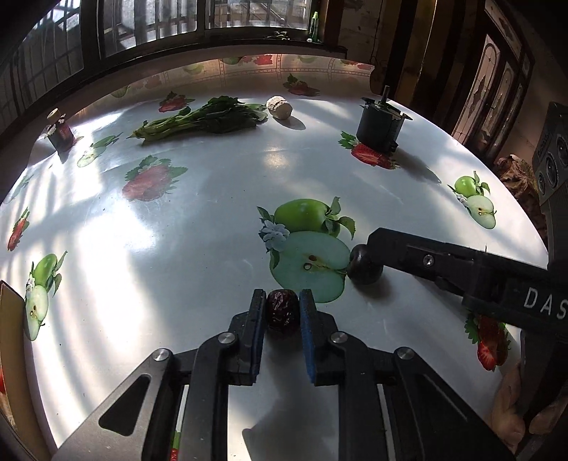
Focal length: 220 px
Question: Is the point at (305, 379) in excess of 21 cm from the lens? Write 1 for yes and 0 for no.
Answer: 0

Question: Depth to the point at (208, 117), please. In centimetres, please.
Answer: about 23.6 cm

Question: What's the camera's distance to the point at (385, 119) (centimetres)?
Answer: about 22.2 cm

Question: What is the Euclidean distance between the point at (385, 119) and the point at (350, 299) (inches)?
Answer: about 8.9 in

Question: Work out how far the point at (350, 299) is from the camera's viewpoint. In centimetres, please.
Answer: about 13.4 cm

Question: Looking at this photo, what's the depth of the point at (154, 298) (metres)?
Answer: about 0.121 m

